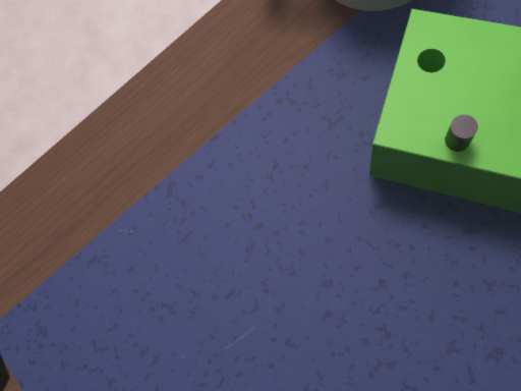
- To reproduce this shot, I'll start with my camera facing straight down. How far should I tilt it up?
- around 19°
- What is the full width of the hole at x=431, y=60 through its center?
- around 0.6in
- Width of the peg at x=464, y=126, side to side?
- around 0.5in
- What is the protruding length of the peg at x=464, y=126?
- around 0.7in
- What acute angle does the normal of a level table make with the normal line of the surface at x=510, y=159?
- around 0°
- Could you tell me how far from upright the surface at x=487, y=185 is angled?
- around 0°
